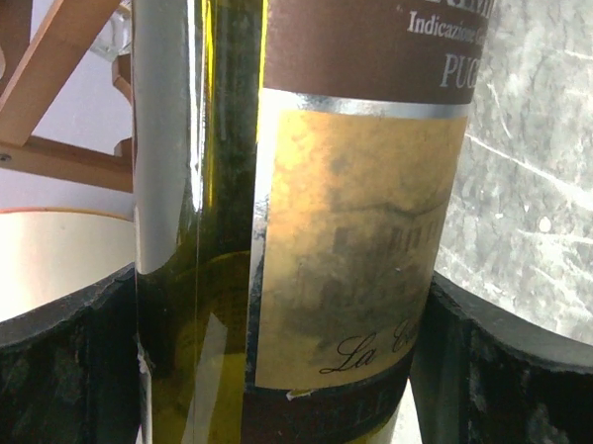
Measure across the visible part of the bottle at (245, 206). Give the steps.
Actual span ≈ 6.5 cm
Edges: (136, 206), (445, 206)
Span in the image = 445 - 136 = 309 px
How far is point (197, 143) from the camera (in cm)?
7.6
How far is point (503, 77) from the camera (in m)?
0.301
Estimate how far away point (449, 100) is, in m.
0.075
